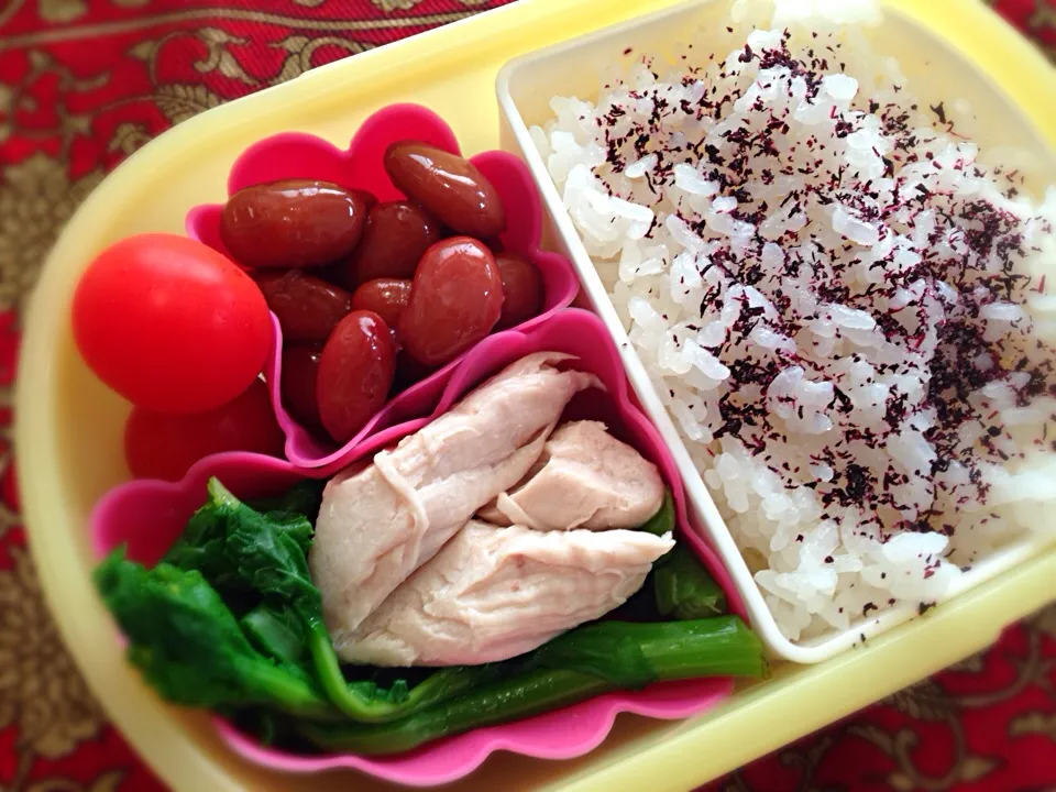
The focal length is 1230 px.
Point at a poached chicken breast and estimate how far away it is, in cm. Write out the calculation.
Location: (504, 593)
Edges: (345, 646), (672, 540)
Size in pixels = √((672 − 345)² + (646 − 540)²) = 344 px
Physical size ≈ 4.7 cm
Depth = focal length × physical size / size in pixels = 1230 × 4.7 / 344 = 16.8 cm
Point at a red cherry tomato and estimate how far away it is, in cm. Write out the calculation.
Location: (172, 323)
Edges: (79, 284), (262, 363)
Size in pixels = √((262 − 79)² + (363 − 284)²) = 199 px
Physical size ≈ 2.7 cm
Depth = focal length × physical size / size in pixels = 1230 × 2.7 / 199 = 16.7 cm
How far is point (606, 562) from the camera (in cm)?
16.8
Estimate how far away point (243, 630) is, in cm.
15.8
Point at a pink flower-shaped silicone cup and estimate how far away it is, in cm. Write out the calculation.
Location: (377, 180)
Edges: (272, 398), (457, 141)
Size in pixels = √((457 − 272)² + (398 − 141)²) = 317 px
Physical size ≈ 4.9 cm
Depth = focal length × physical size / size in pixels = 1230 × 4.9 / 317 = 19.0 cm
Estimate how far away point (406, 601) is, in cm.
16.8
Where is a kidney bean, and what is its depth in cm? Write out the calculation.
Location: (293, 223)
Edges: (220, 229), (365, 218)
Size in pixels = √((365 − 220)² + (229 − 218)²) = 145 px
Physical size ≈ 2.1 cm
Depth = focal length × physical size / size in pixels = 1230 × 2.1 / 145 = 17.8 cm
